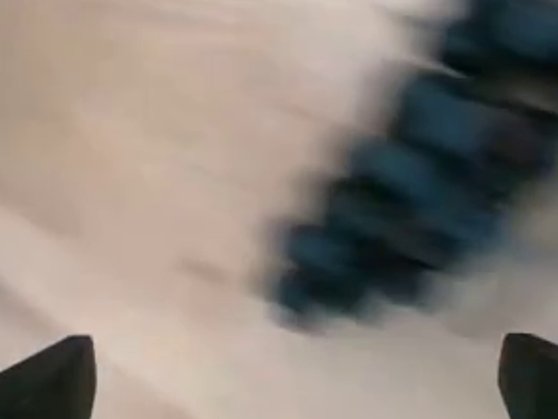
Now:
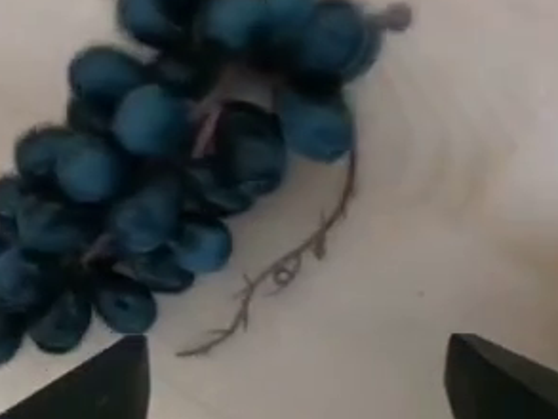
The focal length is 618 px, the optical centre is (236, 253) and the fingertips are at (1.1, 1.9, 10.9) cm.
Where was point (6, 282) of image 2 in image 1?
[317, 267]
